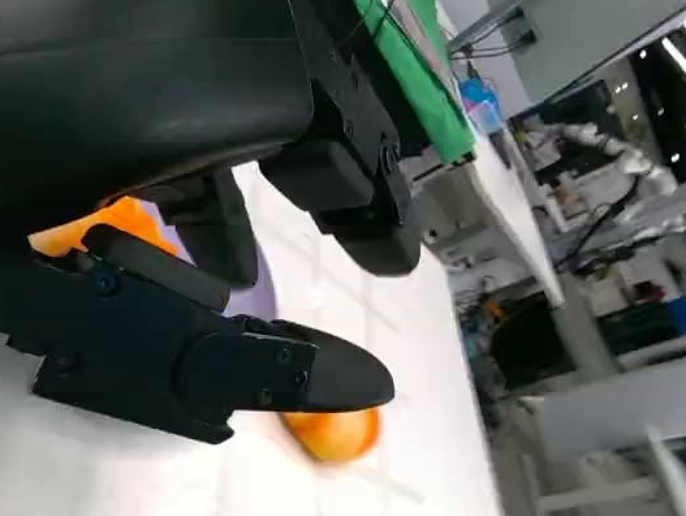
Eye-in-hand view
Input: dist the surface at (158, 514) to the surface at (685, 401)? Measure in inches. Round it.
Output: About 132 inches.
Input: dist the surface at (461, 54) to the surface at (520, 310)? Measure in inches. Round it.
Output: About 63 inches.
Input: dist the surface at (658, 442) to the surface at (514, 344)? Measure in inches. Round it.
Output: About 33 inches.
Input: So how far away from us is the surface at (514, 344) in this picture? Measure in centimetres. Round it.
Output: About 279 centimetres.
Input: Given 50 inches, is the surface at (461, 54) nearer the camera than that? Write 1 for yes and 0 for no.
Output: 0
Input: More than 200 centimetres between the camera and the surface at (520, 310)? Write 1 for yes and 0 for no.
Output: 1
